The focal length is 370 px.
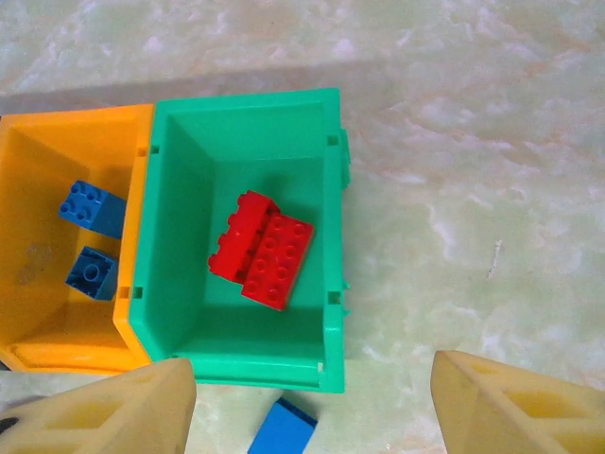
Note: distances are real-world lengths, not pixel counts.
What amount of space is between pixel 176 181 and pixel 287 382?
14.8cm

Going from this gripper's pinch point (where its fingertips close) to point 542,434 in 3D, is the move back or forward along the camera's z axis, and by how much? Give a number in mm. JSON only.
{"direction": "back", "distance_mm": 37}

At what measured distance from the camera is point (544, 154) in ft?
0.868

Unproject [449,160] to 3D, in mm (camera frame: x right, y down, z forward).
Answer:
(109, -51, 276)

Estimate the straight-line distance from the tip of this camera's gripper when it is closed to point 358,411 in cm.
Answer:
18.3

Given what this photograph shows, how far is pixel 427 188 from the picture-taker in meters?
0.274

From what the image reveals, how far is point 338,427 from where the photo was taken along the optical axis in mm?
249

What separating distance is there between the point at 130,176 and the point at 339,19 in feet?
0.749

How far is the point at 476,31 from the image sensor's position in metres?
0.295

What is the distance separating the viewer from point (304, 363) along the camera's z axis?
0.220 meters

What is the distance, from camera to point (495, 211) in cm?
26.2

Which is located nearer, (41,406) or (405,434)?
(41,406)

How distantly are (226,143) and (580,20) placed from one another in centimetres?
28.8

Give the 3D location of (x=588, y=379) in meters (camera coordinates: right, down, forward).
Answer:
(0.179, 0.096, 0.230)

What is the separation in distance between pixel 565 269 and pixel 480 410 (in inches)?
8.98

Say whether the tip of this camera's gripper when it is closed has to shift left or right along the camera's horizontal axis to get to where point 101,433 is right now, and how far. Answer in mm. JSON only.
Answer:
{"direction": "left", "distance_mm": 35}

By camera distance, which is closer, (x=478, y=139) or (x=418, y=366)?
(x=418, y=366)

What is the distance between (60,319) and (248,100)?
0.760 ft

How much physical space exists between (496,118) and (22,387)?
0.432m

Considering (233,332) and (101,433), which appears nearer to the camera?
(101,433)

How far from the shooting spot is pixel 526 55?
0.283 m

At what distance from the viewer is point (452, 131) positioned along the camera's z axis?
280 mm

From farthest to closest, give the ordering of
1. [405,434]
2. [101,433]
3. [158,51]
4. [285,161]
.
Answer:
[158,51], [285,161], [405,434], [101,433]

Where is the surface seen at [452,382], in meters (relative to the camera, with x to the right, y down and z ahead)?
(0.032, 0.034, 0.081)

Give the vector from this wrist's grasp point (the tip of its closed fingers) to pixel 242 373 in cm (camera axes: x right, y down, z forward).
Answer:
(-4.1, 5.5, 13.9)

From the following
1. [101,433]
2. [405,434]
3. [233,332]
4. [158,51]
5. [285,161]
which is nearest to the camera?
[101,433]

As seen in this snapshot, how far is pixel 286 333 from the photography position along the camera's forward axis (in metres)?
0.265
